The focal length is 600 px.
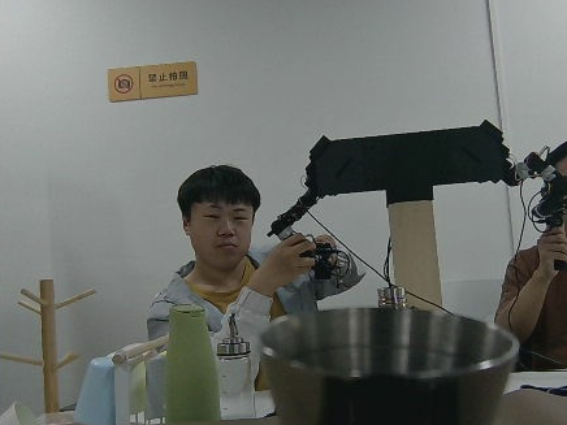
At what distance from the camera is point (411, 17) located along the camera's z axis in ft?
8.848

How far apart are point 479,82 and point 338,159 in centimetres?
156.8

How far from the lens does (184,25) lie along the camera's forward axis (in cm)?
281.5

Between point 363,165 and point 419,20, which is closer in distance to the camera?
point 363,165

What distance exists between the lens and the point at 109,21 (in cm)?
286.0

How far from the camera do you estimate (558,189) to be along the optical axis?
128.9 cm

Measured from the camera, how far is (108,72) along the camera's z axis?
9.301 ft

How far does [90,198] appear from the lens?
109.62 inches

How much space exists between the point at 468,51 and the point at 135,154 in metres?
1.558

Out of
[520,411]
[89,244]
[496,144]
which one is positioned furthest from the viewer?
[89,244]

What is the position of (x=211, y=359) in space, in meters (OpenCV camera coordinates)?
(-0.093, 0.191, 0.790)

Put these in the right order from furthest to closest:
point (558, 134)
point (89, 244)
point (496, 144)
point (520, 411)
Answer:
1. point (89, 244)
2. point (558, 134)
3. point (496, 144)
4. point (520, 411)

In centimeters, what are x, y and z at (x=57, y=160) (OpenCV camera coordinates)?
(-101.9, -23.5, 282.1)

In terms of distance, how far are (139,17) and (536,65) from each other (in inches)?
70.96

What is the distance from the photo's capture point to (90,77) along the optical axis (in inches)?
111.93

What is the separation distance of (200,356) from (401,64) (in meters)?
2.179

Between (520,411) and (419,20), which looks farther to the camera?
(419,20)

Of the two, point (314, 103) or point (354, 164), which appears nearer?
point (354, 164)

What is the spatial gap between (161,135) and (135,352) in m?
1.979

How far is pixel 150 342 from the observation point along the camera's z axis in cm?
96.2

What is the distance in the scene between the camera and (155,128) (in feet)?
9.125

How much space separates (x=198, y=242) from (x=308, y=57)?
1.482 metres

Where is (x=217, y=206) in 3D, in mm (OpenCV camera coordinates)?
(-157, -15, 1466)
